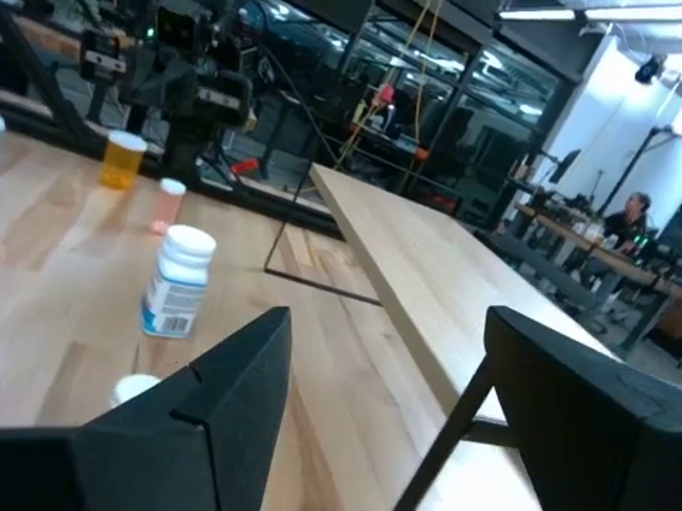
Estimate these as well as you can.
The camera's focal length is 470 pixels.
how far is the white bottle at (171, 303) from the camera along each axis (x right, y down, z forward)? give three numbers in inches.
(-5.7, 1.5, 14.2)
I need the 3D location of the small vial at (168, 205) in the camera's coordinate frame (x right, y down, z forward). What is it in inches?
(-8.5, -2.3, 20.9)
